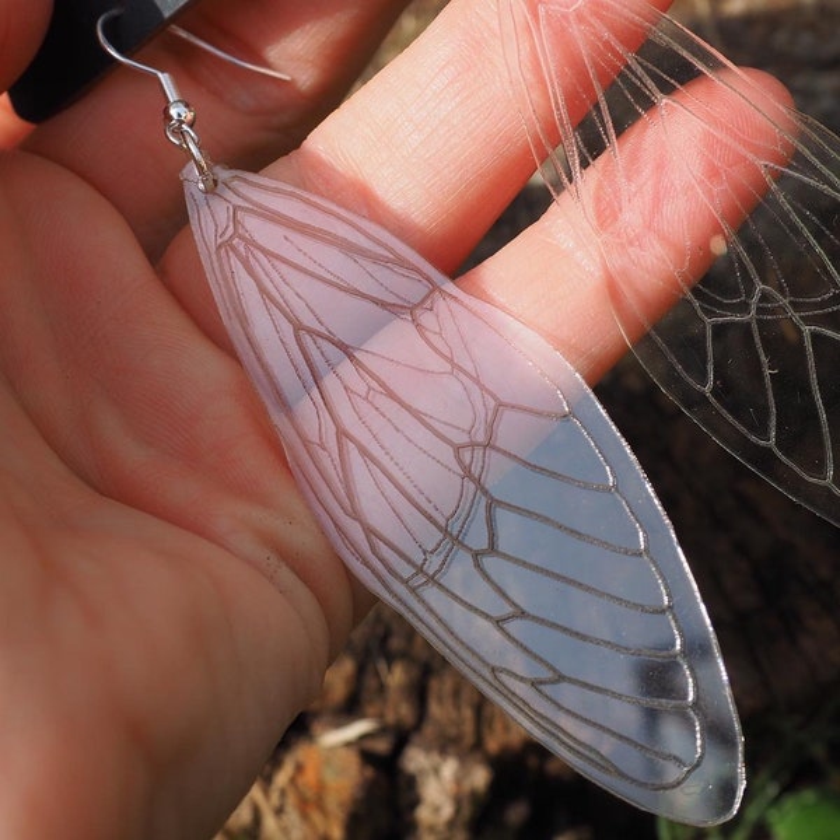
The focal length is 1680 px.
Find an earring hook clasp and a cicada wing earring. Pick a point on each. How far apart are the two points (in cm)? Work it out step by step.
Earring hook clasp: at (174, 98), depth ≈ 15.7 cm
Cicada wing earring: at (476, 486), depth ≈ 14.5 cm
Offset across the image ≈ 4.5 cm
Depth offset = 15.7 - 14.5 = 1.2 cm
Straight-line distance = sqrt(offset across the image^2 + depth offset^2) = sqrt(4.5^2 + 1.2^2) = 4.7 cm
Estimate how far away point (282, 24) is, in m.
0.17
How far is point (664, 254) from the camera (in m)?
0.16
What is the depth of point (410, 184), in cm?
15.8
